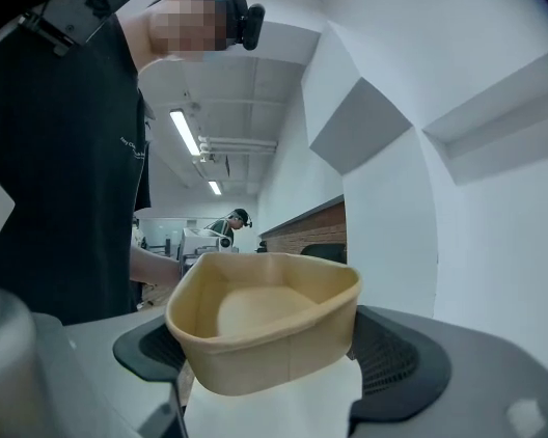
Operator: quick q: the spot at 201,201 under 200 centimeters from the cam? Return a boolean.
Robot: false
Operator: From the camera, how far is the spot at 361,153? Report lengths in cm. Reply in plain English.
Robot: The camera is separated from the spot at 361,153 by 53.6 centimeters.
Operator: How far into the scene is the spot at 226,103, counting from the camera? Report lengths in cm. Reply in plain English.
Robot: The z-distance from the camera to the spot at 226,103 is 202.9 centimeters.
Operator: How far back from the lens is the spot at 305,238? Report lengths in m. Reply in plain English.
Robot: The spot at 305,238 has a depth from the camera of 1.645 meters.
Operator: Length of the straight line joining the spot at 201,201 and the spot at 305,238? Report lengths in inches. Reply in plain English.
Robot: The segment joining the spot at 201,201 and the spot at 305,238 has a length of 161.7 inches.
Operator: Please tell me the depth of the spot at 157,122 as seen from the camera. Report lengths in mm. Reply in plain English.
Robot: The camera is separated from the spot at 157,122 by 2117 millimeters.
